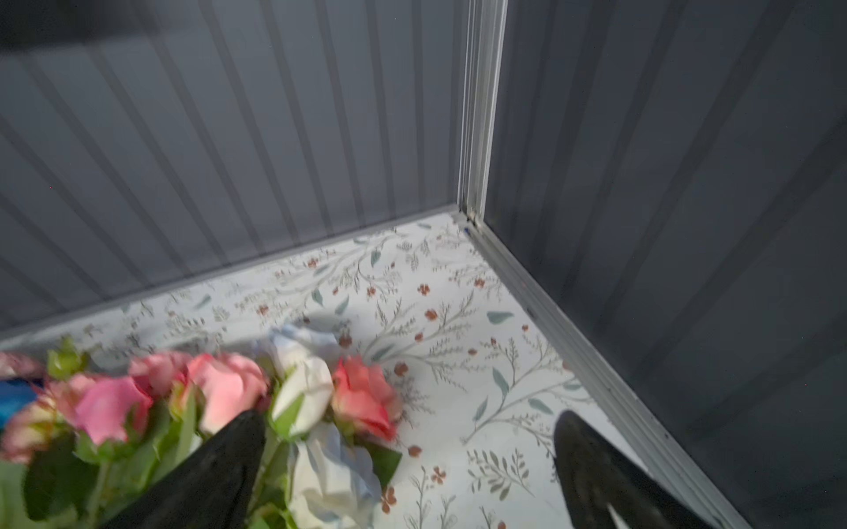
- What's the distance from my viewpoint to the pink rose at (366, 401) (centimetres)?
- about 24.2 centimetres
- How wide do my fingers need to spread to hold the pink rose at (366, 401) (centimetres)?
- about 6.1 centimetres
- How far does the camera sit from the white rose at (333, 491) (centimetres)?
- about 19.9 centimetres
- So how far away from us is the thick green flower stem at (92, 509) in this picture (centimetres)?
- about 21.9 centimetres
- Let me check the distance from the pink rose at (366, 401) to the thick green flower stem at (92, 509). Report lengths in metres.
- about 0.211 metres
